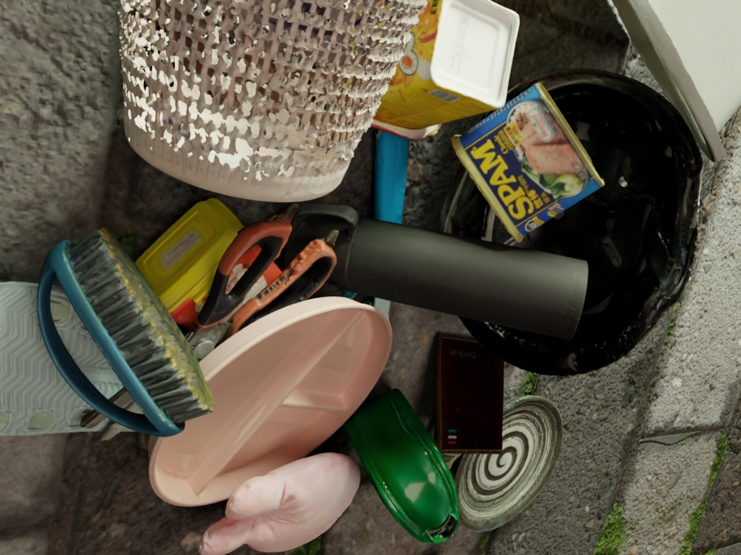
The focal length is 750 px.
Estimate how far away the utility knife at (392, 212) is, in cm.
69.0
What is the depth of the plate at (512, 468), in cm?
89.2
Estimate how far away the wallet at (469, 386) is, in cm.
79.5
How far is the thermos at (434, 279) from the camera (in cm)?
61.4
